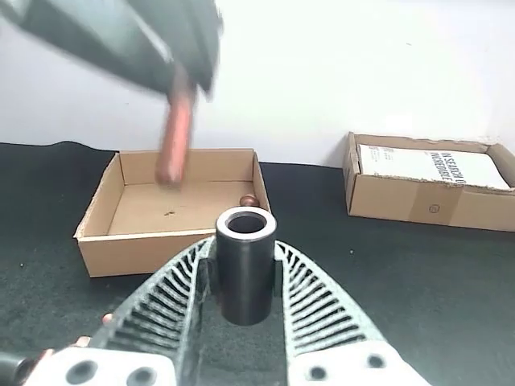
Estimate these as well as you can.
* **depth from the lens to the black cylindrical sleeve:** 12.2 centimeters
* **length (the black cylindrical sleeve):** 4.2 centimeters
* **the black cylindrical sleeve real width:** 2.1 centimeters
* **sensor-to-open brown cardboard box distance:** 30.1 centimeters
